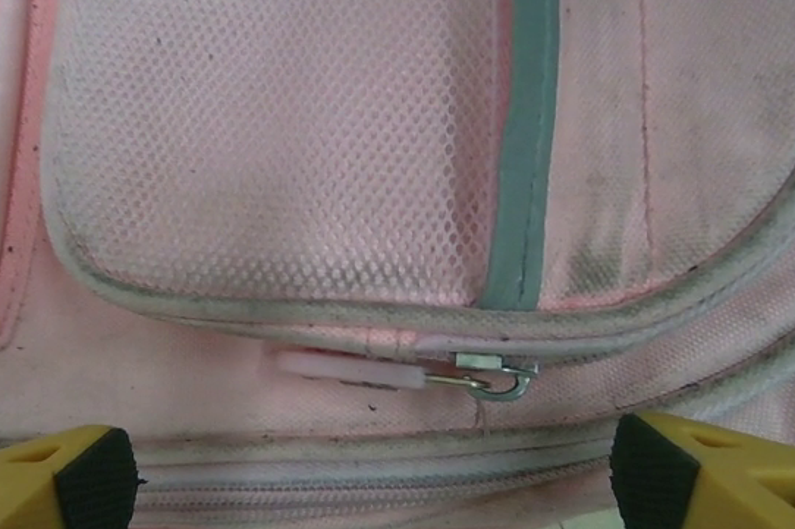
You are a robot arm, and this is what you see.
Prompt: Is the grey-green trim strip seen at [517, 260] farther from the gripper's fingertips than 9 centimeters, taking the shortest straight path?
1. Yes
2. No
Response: 2

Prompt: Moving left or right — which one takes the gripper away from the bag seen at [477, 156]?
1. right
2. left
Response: 2

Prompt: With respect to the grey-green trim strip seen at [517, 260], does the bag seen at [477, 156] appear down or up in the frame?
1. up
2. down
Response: 1

